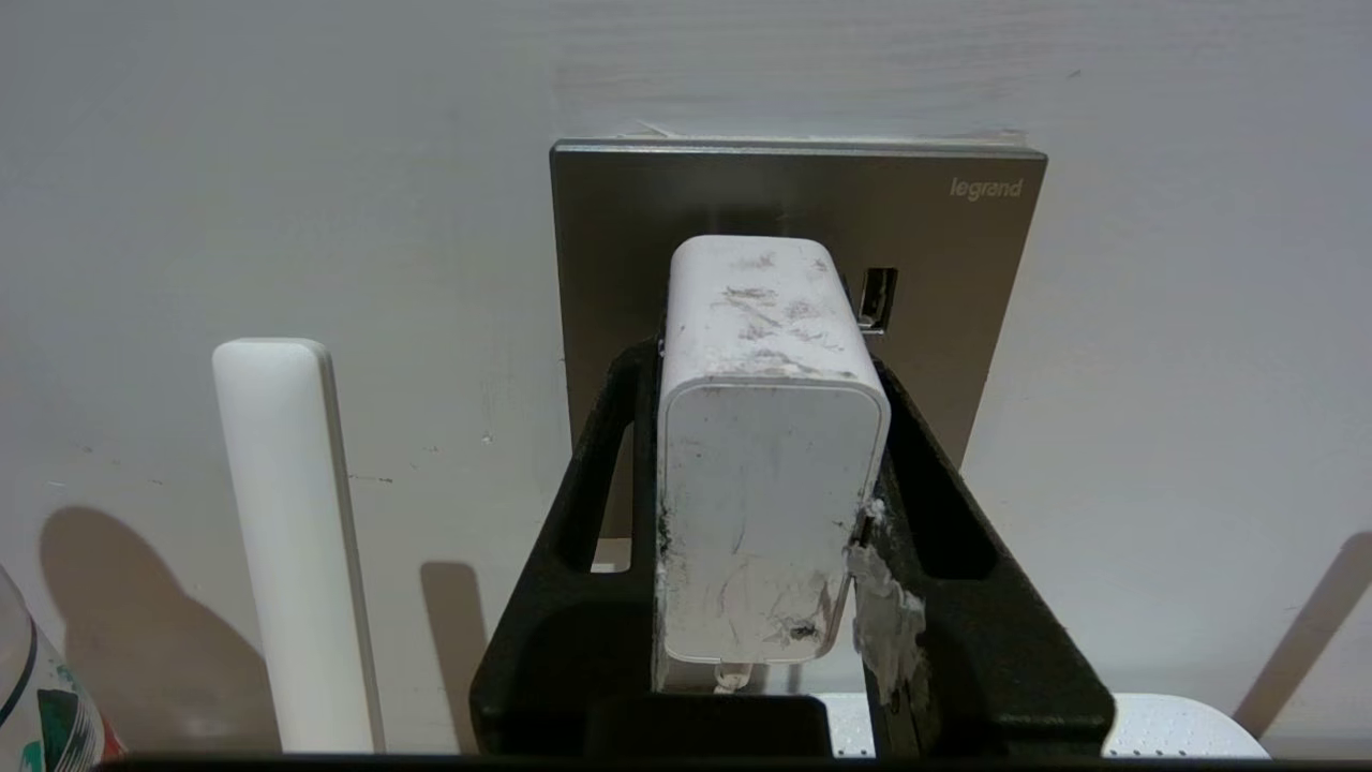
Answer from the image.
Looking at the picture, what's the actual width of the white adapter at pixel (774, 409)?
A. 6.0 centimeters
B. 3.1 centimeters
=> B
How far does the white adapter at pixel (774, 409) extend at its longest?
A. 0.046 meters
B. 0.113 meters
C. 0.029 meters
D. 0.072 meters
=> D
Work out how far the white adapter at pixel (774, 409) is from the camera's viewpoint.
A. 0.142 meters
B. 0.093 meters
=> B
